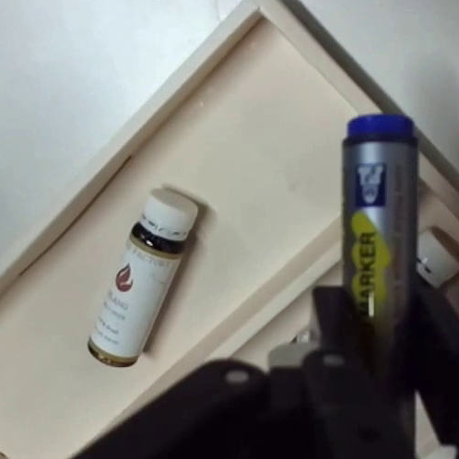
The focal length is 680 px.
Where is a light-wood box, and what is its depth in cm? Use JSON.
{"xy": [0, 398], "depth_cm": 33.4}
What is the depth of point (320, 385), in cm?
11.9
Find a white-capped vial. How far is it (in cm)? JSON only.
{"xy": [156, 243], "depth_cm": 27.6}
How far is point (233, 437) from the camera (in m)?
0.114
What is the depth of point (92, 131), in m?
0.293
